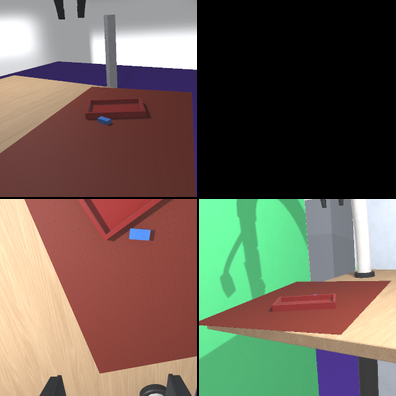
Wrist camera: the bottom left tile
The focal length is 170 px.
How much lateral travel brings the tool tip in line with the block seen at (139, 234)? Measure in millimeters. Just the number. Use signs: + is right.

42

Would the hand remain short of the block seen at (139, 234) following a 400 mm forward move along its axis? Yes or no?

no

